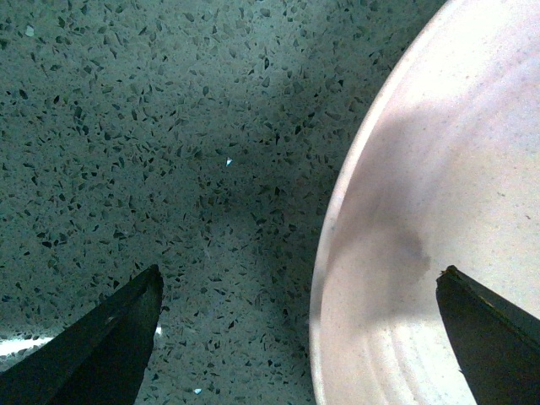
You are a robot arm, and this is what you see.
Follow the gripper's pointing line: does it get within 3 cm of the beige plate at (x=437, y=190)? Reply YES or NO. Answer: NO
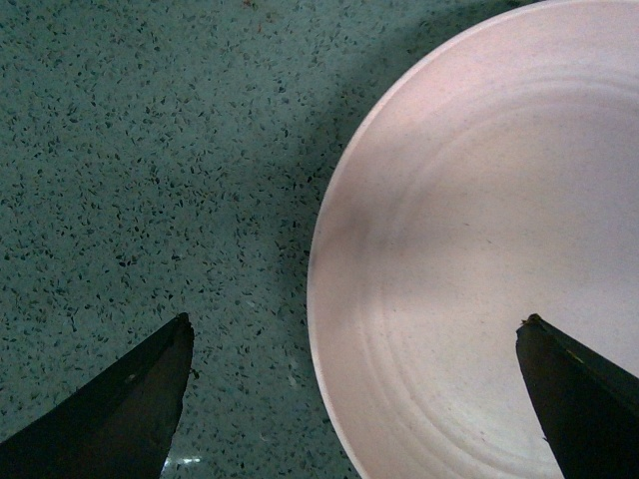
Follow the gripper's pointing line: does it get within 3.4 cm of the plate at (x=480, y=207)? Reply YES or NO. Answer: NO
